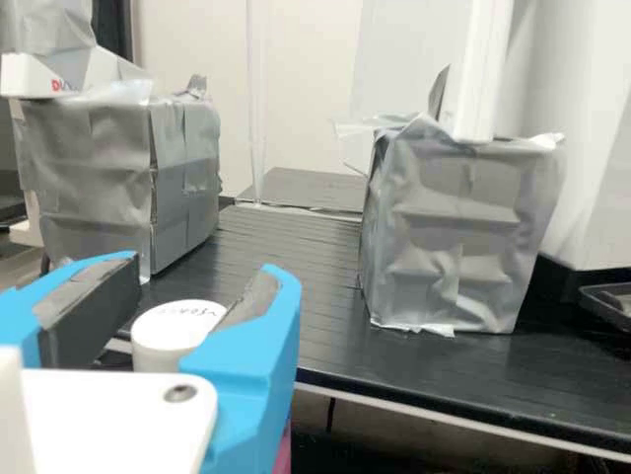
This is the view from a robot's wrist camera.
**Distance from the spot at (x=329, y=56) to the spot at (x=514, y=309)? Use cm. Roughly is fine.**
89 centimeters

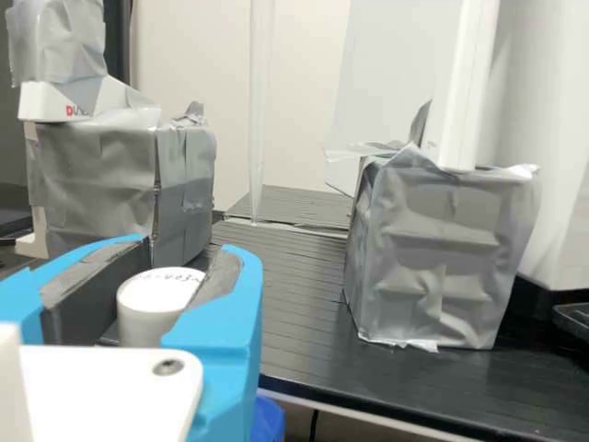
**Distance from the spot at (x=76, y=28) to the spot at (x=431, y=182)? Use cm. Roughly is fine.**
25 centimeters

